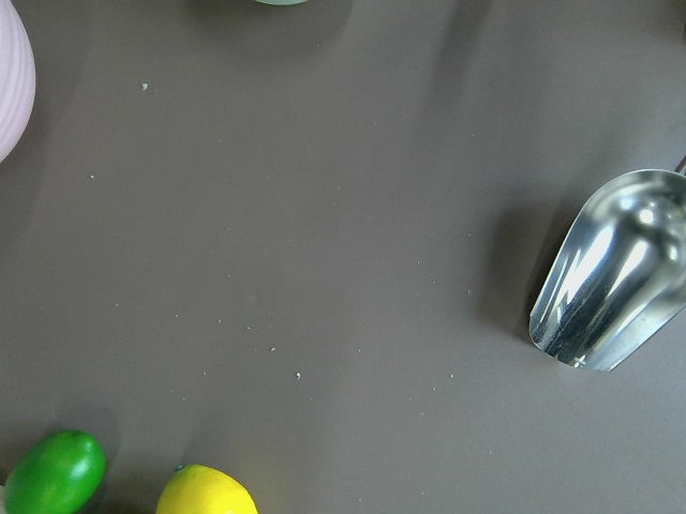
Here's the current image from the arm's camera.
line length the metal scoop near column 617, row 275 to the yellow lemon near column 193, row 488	0.323 m
